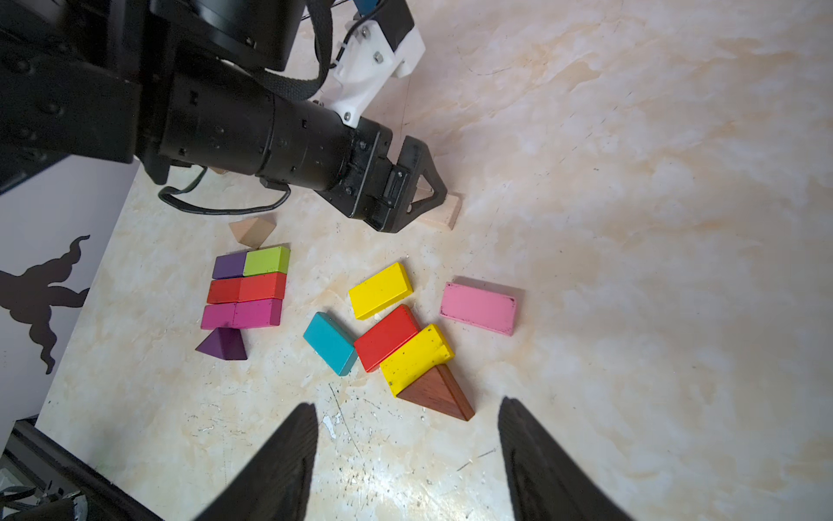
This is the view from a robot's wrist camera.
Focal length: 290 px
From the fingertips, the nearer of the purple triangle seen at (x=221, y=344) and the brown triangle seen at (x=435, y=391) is the brown triangle.
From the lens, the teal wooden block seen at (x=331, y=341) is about 11.6 inches away.
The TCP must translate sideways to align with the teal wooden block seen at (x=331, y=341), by 3.0 inches left.
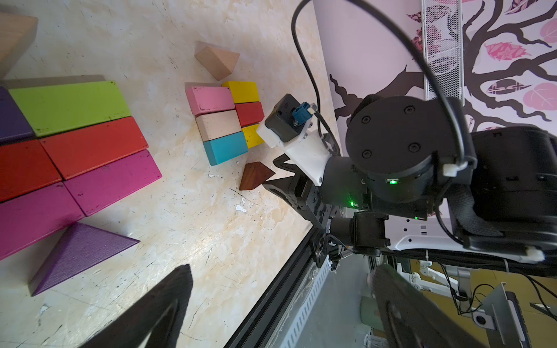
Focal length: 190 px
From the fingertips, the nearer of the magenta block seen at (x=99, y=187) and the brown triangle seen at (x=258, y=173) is the magenta block.
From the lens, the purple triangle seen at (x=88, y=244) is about 5.3 inches away.
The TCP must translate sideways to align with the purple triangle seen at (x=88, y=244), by 5.2 inches left.
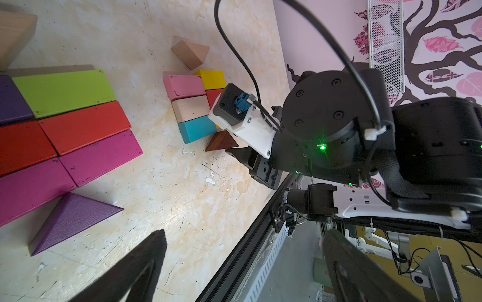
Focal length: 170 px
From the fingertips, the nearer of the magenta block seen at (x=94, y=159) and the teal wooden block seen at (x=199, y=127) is the magenta block.
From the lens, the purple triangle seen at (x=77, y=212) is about 5.3 inches away.
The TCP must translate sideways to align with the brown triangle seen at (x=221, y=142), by 1.4 inches left.
